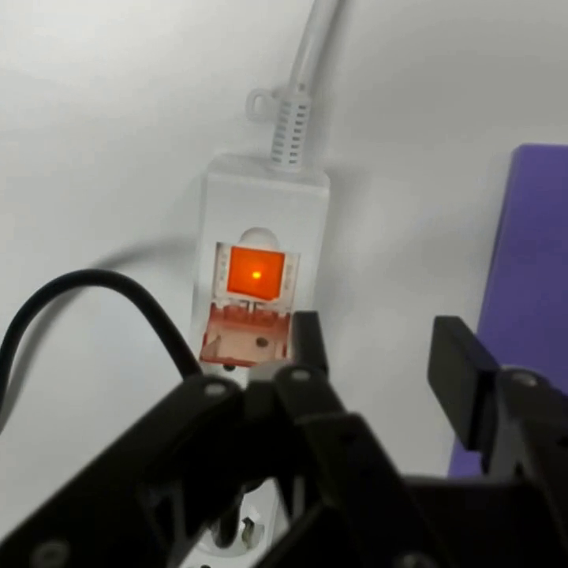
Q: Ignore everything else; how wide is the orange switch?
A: 0.9 inches
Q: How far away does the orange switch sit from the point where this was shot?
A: 9.4 inches
